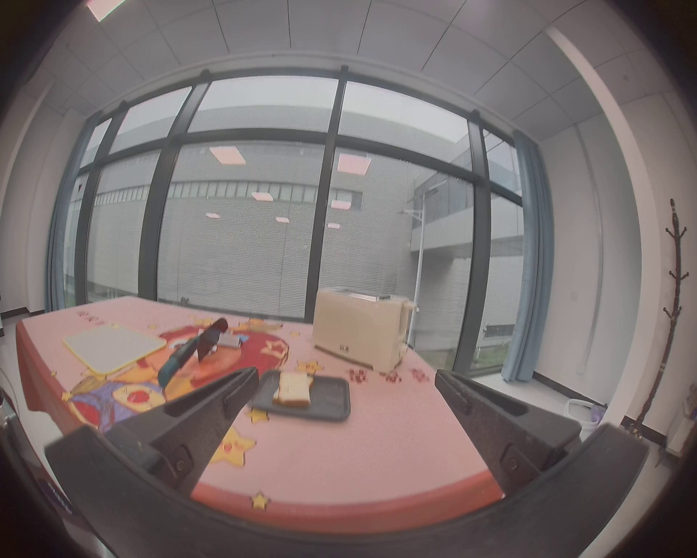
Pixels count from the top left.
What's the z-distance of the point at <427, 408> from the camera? 0.276 m
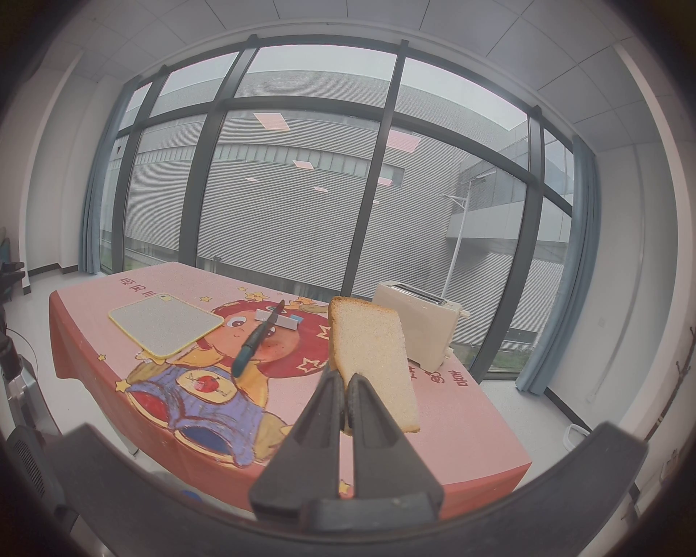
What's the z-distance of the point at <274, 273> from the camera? 1.508 m
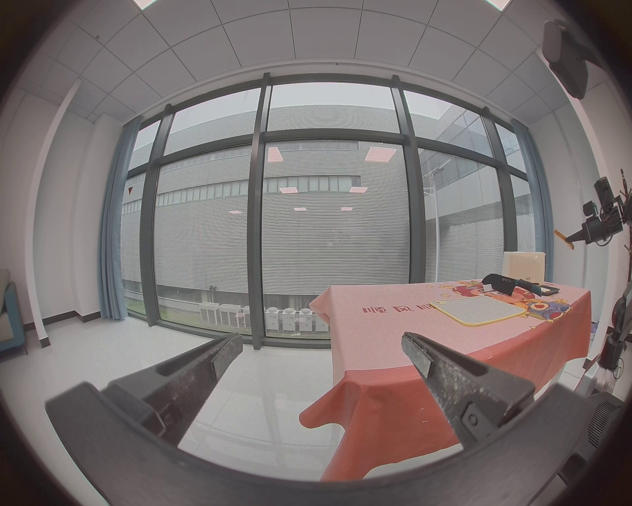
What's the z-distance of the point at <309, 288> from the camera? 1.567 m
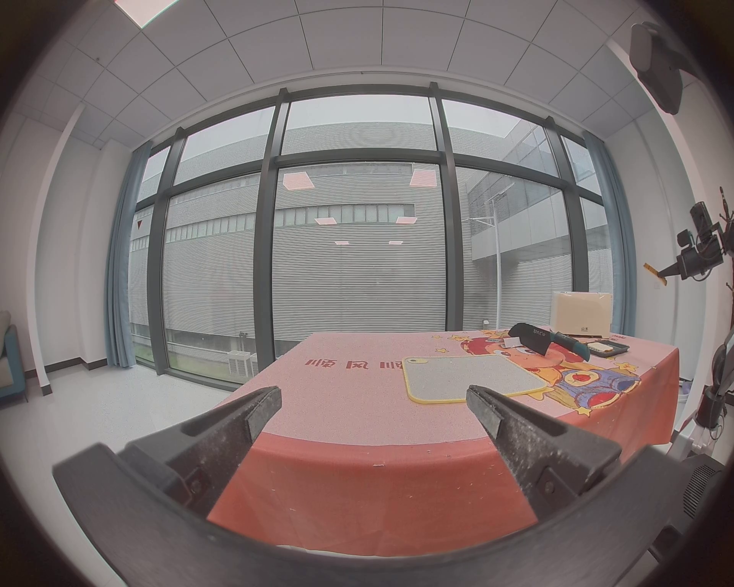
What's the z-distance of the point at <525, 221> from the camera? 1.443 m
